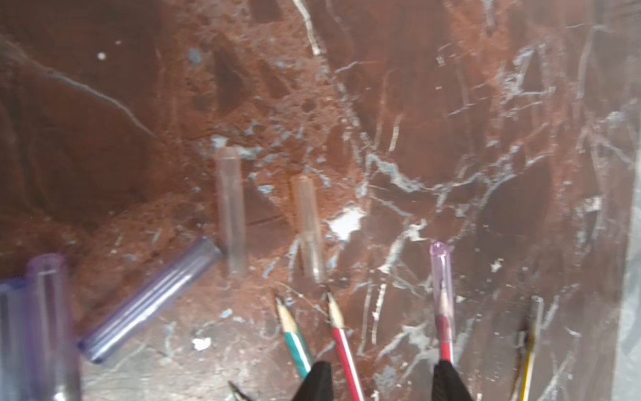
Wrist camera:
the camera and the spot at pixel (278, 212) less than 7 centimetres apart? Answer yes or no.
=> No
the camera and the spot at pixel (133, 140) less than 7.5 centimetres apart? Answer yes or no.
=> No
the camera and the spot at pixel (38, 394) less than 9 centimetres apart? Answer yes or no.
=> No
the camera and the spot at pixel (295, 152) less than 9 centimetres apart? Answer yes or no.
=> No
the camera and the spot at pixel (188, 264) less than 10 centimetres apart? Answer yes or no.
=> No
